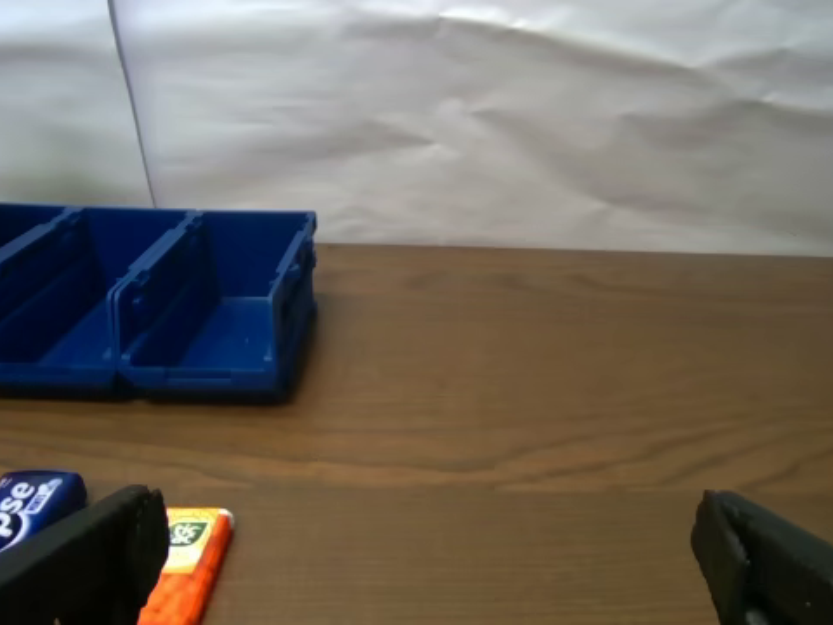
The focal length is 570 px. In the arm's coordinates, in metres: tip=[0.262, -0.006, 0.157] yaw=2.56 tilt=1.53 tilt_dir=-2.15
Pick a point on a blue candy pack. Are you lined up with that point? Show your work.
Blue candy pack: pixel (35, 497)
Going straight down, the gripper lands: below the image
Gap right in the image: about -0.193 m
Gap up in the image: about 0.116 m
Image right, in the arm's axes = (cos(yaw), sin(yaw)) = (cos(2.56), sin(2.56)) = (-0.836, 0.549)
Image up, in the arm's axes = (-sin(yaw), cos(yaw)) = (-0.549, -0.836)
Move = gap right * image right + gap up * image up = -0.193 * (-0.836, 0.549) + 0.116 * (-0.549, -0.836) = (0.098, -0.203) m
Target = tip + move = (0.262, -0.006) + (0.098, -0.203) = (0.360, -0.209) m
Length of the move = sqrt(0.098^2 + (-0.203)^2) = 0.225 m
Lined up (within 0.02 m)? 0.225 >= 0.02, so no
